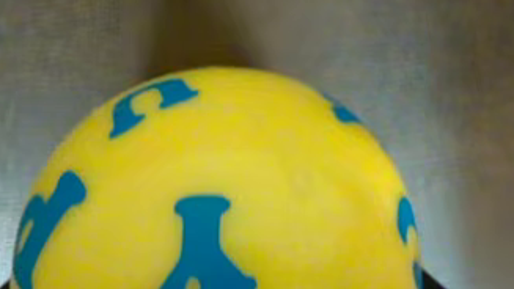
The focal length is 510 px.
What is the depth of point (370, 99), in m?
0.12
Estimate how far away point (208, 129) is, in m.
0.06
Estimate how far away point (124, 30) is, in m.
0.11
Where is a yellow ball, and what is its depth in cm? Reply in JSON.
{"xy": [217, 237], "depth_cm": 5.4}
